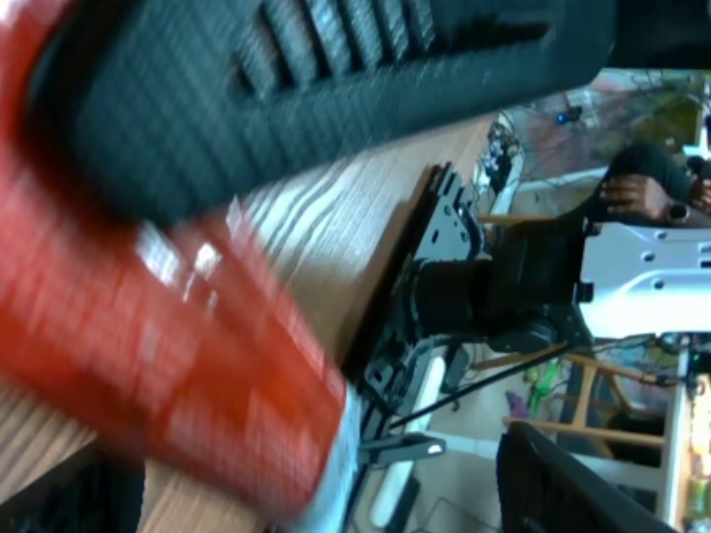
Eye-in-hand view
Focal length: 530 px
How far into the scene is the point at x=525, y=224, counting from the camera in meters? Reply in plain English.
The depth is 0.386 metres.
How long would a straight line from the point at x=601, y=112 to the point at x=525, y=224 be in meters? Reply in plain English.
Approximately 2.271 metres.
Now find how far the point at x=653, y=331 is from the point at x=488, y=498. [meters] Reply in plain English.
They're about 2.092 metres apart.
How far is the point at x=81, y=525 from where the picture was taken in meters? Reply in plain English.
Somewhere near 0.069 metres.
